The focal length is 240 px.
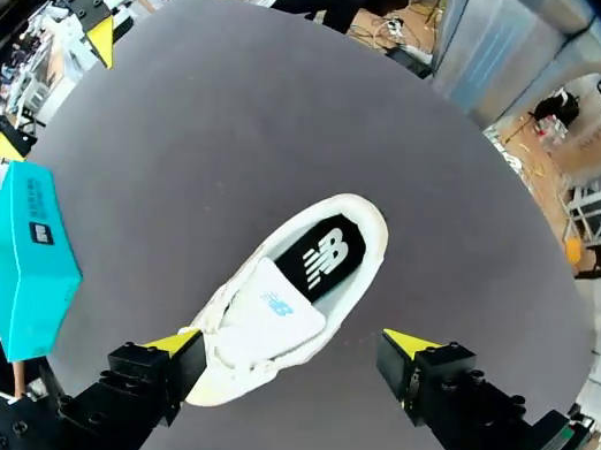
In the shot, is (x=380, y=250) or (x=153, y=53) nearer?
(x=380, y=250)

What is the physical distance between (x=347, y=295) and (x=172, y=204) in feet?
0.844

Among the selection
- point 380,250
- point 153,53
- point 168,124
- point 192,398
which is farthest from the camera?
point 153,53

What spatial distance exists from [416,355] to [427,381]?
0.013 meters

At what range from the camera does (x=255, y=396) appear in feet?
0.804

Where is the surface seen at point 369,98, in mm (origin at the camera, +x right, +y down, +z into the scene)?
(99, -184, 308)

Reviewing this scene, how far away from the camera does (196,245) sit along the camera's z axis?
0.287 meters

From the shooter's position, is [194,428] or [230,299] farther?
[194,428]

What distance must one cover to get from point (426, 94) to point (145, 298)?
51.4 cm

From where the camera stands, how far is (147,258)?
0.950 ft

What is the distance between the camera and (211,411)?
243mm

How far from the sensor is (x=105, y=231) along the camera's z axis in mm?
305

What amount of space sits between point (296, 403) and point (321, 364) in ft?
0.211

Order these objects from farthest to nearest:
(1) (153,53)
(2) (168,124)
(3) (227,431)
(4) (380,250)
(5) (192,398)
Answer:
(1) (153,53) → (2) (168,124) → (3) (227,431) → (5) (192,398) → (4) (380,250)

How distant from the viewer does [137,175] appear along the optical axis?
0.317 meters

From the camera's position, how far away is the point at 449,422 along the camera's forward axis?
0.040 meters

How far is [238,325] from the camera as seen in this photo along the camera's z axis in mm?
173

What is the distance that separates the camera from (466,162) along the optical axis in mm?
280

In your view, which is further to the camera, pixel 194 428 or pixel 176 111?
pixel 176 111

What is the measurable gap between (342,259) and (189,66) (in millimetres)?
439

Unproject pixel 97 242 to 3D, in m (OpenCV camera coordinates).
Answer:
(-0.341, 0.022, 0.304)

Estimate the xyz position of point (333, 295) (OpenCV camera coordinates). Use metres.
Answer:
(0.029, 0.062, 0.209)

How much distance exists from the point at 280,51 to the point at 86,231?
0.463 m
